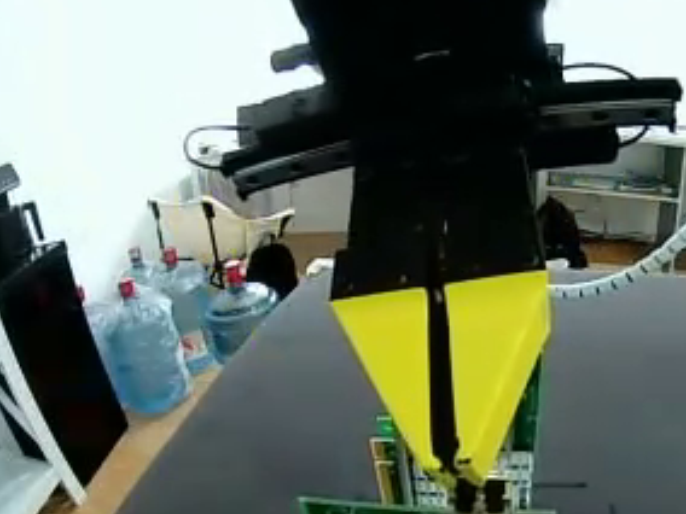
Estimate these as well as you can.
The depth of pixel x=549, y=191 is 2.63 metres.
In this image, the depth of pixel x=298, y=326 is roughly 0.55 metres.
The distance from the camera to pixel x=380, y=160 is 0.16 metres.
